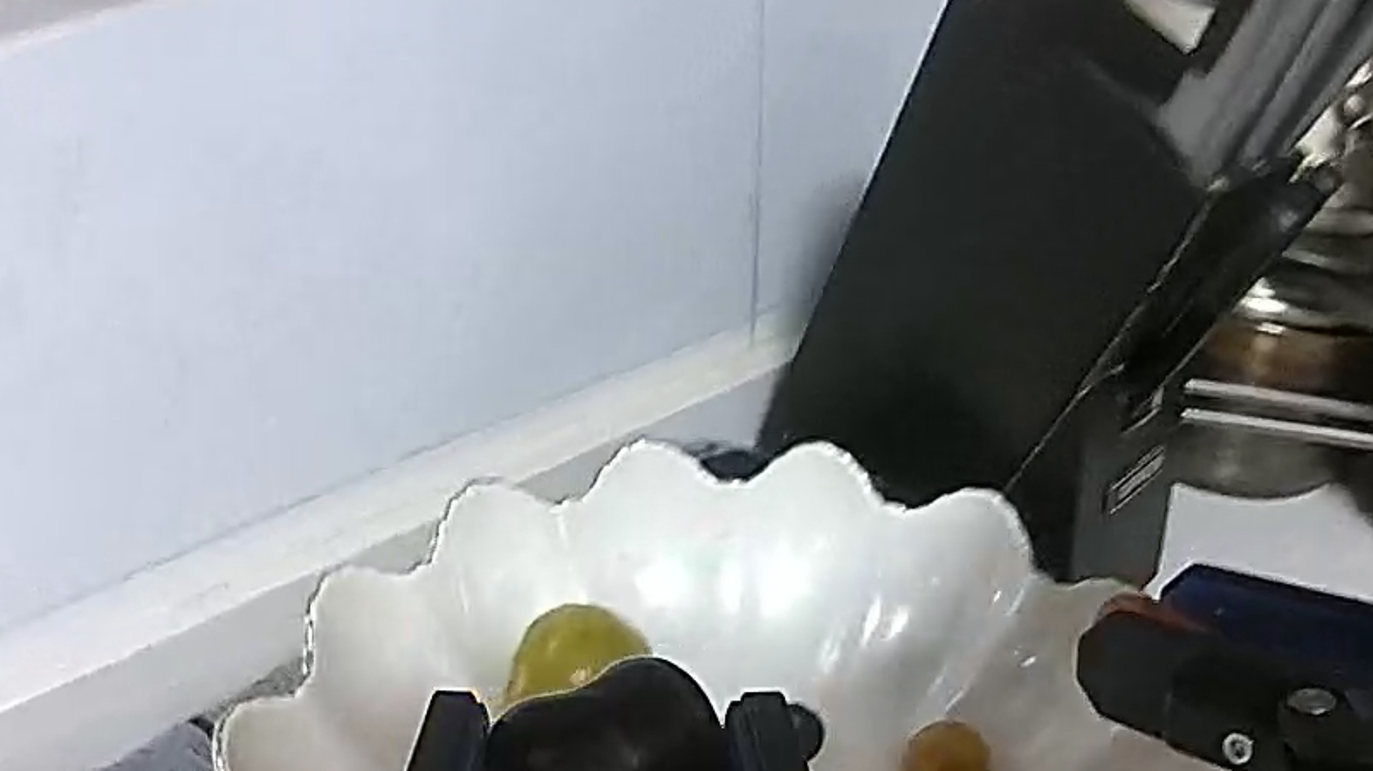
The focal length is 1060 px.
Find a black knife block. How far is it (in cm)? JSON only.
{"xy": [1031, 251], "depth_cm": 30.7}
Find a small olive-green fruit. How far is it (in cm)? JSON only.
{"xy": [948, 759], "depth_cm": 31.0}
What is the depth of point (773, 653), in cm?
36.2
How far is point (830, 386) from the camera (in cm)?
41.5
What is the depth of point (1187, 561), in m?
0.415
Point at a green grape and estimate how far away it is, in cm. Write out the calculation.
Pixel: (571, 645)
Edges: (508, 673), (625, 621)
Apparent size = sqrt((625 - 508)^2 + (673 - 621)^2) = 128 px
True size: about 4.0 cm
Depth = focal length * true size / apparent size = 1060 * 4.0 / 128 = 33.1 cm
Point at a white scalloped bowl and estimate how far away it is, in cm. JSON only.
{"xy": [791, 559], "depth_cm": 36.7}
